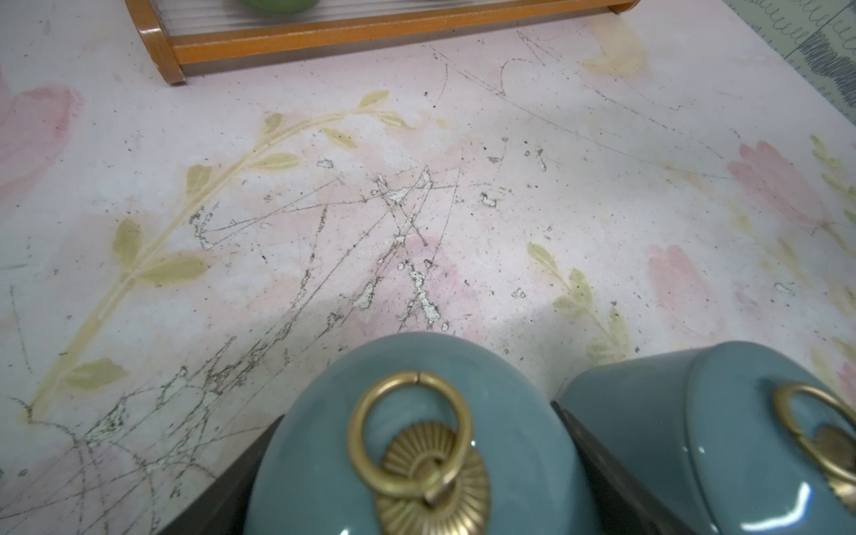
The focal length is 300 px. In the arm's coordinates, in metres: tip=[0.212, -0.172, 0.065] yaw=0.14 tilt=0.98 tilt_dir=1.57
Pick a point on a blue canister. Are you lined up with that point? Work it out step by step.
Blue canister: at (367, 467)
Going straight down, the gripper lands at: (422, 429)
Error right in the picture ≈ -0.019 m
Error up in the picture ≈ -0.006 m
Picture right, in the arm's axes = (cos(yaw), sin(yaw)) = (cos(0.14), sin(0.14)) = (0.990, 0.140)
Picture up, in the arm's axes = (-sin(yaw), cos(yaw)) = (-0.140, 0.990)
Move = error right * picture right + error up * picture up = -0.019 * (0.990, 0.140) + (-0.006) * (-0.140, 0.990) = (-0.018, -0.009) m
Target = tip + move = (0.212, -0.172) + (-0.018, -0.009) = (0.194, -0.181) m
Distance to move = sqrt((-0.018)^2 + (-0.009)^2) = 0.02012 m
Lined up (within 0.02 m)? 0.02012 >= 0.02, so no
